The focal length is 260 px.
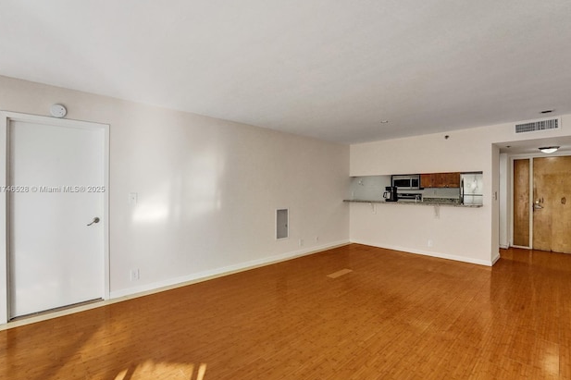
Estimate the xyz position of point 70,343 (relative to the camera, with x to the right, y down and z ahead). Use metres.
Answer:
(-1.97, 1.41, 2.40)

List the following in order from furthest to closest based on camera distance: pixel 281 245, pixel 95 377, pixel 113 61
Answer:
pixel 281 245, pixel 113 61, pixel 95 377

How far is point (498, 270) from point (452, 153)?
2.29 m

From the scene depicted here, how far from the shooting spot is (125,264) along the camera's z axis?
3.48 m

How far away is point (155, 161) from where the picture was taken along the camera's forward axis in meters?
3.73

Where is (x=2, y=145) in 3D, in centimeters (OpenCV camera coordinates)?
(-294, -46, 270)

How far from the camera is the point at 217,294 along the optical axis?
11.7ft

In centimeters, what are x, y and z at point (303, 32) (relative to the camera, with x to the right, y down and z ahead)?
(13, -118, 198)

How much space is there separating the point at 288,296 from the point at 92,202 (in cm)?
280

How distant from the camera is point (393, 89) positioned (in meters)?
3.10

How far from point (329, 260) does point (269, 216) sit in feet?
4.88

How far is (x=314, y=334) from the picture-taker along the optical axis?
2596mm

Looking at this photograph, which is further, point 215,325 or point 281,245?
point 281,245

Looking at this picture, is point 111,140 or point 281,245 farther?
point 281,245

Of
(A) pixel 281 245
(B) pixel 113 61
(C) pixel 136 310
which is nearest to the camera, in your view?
(B) pixel 113 61

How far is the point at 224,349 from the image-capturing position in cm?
233

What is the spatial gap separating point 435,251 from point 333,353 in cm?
430

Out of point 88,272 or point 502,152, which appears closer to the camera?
point 88,272

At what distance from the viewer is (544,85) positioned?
299 centimetres

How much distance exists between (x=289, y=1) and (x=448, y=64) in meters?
1.72

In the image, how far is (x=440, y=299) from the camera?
11.3 feet

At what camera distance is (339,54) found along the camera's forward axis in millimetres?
2295

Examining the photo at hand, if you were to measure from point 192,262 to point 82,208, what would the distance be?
1.63 meters
